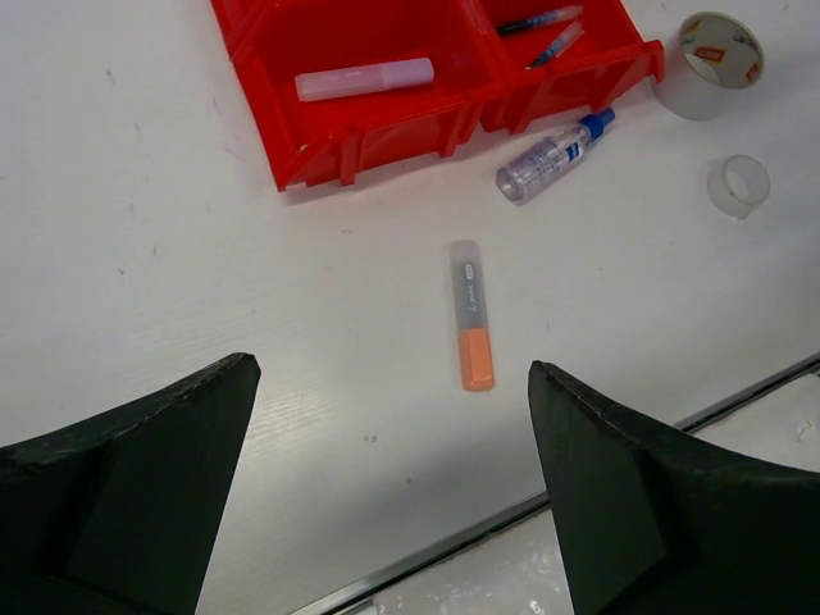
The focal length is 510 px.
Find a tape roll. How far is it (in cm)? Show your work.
Position in the image: (715, 60)
Opposite edges: (666, 106), (745, 27)
Size in pixels = sqrt((745 - 666)^2 + (106 - 27)^2) = 112 px
Real size: about 9.9 cm
Distance = focal length * real size / size in pixels = 510 * 9.9 / 112 = 45.1 cm
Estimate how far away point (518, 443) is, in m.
0.375
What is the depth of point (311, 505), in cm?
34.3
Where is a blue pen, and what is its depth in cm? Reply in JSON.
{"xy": [573, 32], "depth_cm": 47.6}
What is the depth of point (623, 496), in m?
0.082
